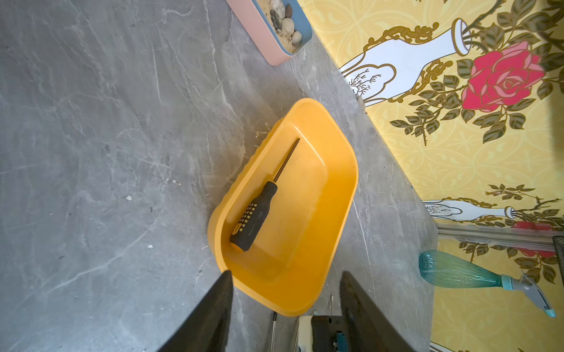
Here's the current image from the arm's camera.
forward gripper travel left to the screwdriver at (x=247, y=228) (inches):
4.8
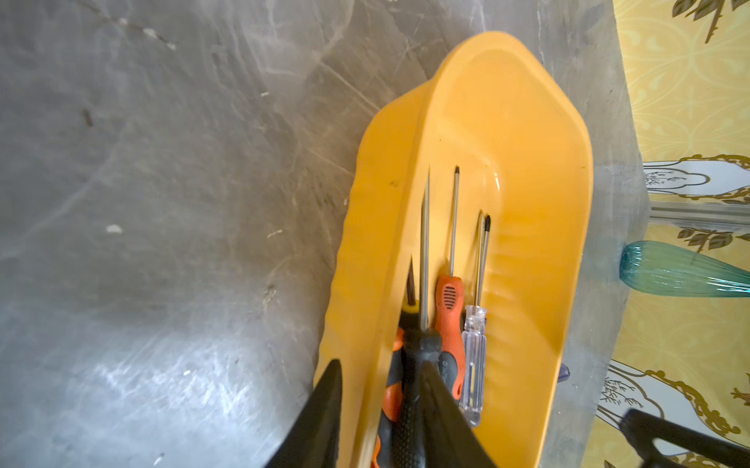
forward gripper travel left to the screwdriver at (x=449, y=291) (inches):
3.3
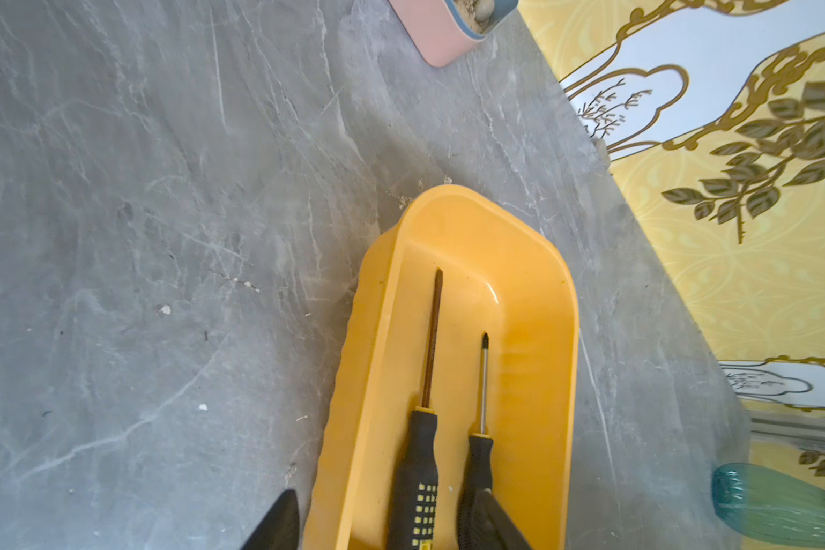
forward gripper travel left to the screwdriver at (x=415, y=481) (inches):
3.8
